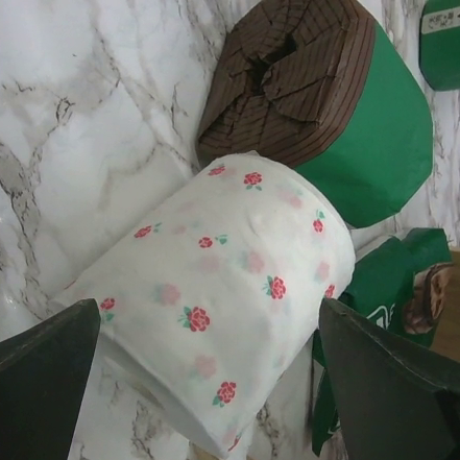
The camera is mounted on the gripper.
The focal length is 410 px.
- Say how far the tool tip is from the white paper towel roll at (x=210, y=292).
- Roughly 11 millimeters.
